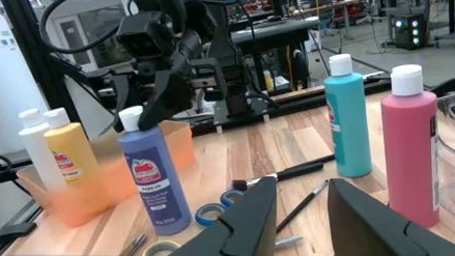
Centring the teal bottle seen at 349,117 horizontally in the photo means moving it to the left.
Relative to the gripper, the pink bottle seen at 408,146 is on the right.
